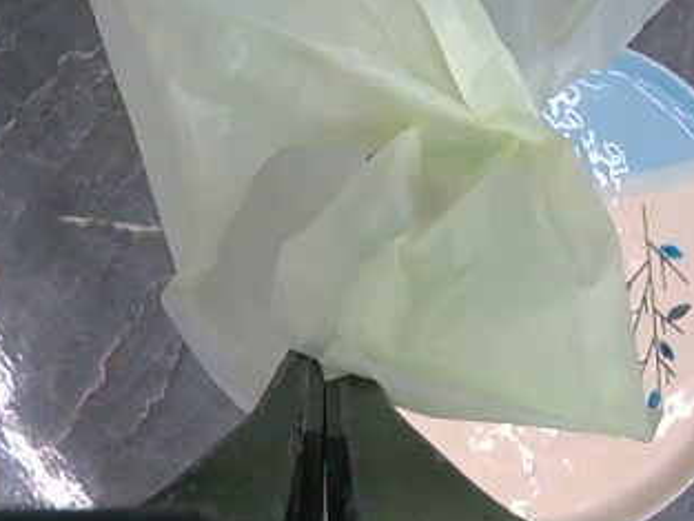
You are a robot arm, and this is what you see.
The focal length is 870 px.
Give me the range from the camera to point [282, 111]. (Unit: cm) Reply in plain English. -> Maybe 15 centimetres.
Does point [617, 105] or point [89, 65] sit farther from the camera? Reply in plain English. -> I'd go with point [617, 105].
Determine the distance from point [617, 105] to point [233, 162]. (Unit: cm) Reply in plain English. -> I'd say 24 centimetres.
